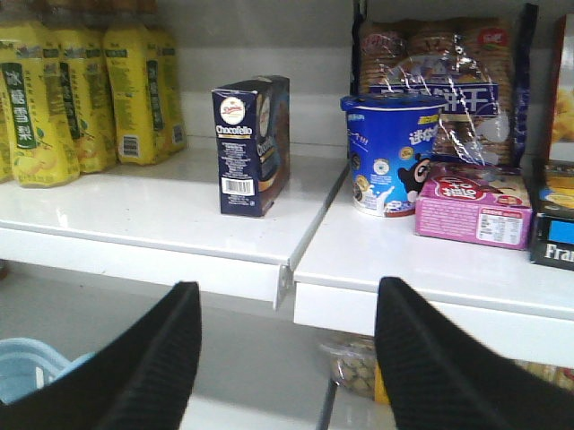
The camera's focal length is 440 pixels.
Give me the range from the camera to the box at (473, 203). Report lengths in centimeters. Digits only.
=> 36.0
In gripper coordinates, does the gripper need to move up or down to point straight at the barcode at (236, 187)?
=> down
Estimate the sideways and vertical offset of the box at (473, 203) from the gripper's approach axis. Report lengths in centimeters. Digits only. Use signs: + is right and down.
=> 15.2, 6.0
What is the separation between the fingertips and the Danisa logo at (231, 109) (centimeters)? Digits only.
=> 29.8
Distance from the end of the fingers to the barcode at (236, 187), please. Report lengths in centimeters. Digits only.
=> 30.3
